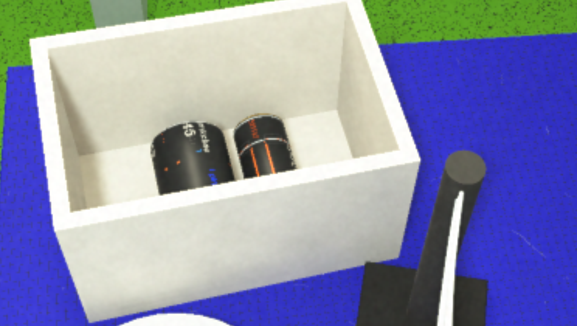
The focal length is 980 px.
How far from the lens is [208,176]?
3.000ft

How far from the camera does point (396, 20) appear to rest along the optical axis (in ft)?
7.074

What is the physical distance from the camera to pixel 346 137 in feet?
3.366

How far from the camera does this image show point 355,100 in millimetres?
950

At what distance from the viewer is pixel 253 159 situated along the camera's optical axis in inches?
37.61

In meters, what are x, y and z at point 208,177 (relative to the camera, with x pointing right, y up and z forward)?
(-0.074, -0.014, 0.913)

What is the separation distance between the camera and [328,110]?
1.049m

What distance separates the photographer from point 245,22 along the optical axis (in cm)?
90.5

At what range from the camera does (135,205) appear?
785 mm

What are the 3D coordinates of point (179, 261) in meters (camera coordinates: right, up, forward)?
(-0.095, -0.086, 0.857)

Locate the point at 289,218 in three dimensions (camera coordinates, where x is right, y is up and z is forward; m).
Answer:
(0.001, -0.047, 0.840)

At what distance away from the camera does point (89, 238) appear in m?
0.792
